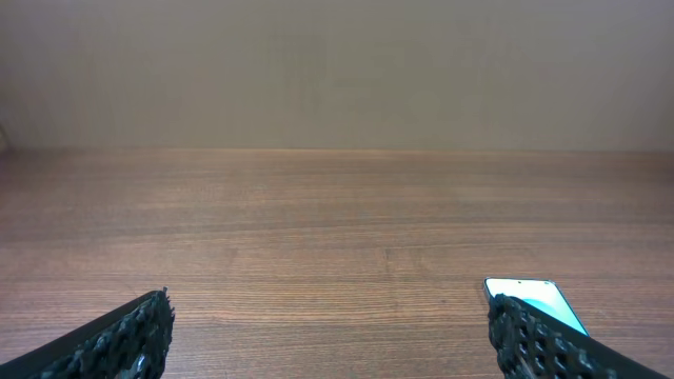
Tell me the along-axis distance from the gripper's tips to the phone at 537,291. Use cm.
About 18.0cm along the axis.

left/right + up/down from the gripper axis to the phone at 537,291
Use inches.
It's 7.6in right and 6.2in down in the gripper's frame.

